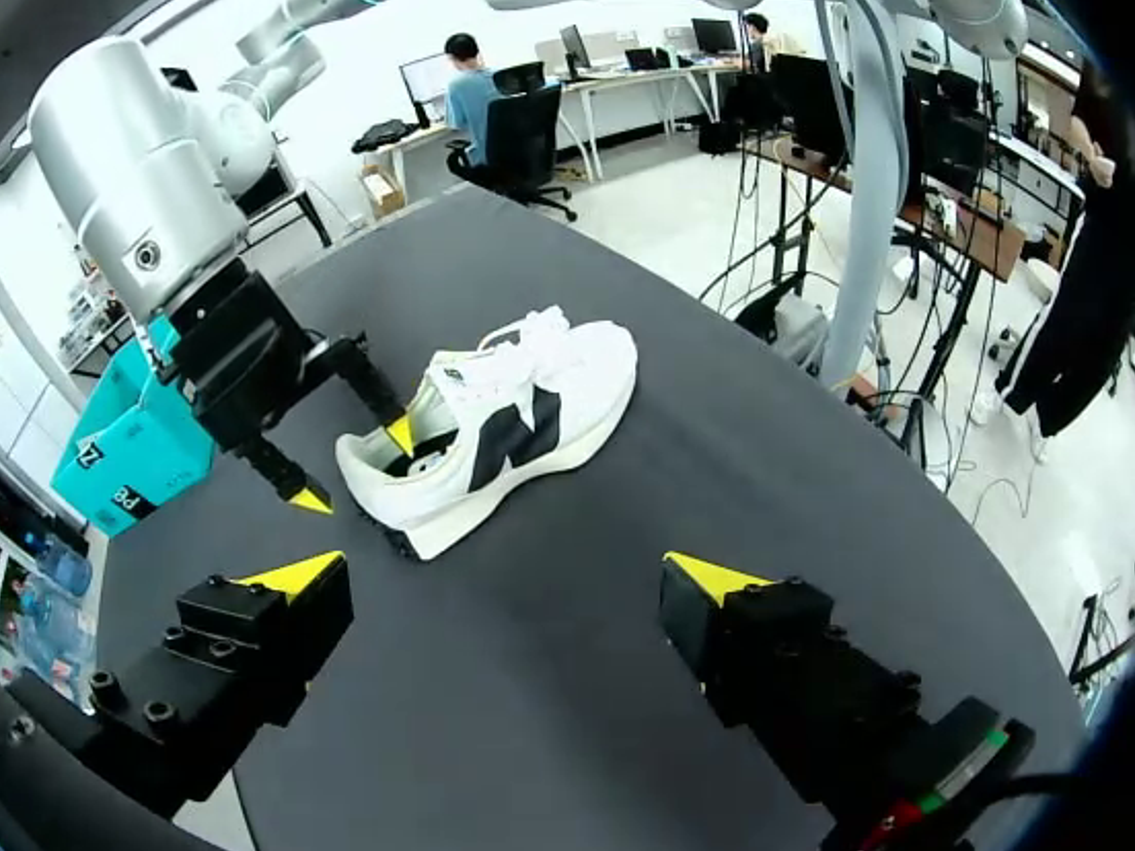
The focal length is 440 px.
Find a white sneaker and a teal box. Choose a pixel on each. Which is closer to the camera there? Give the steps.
White sneaker: at (513, 412), depth ≈ 33.6 cm
Teal box: at (136, 449), depth ≈ 43.9 cm
Depths: 33.6 < 43.9
Closer to the camera: white sneaker
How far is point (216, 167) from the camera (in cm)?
19.8
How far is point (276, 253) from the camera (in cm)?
293.9
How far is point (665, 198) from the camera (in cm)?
246.2
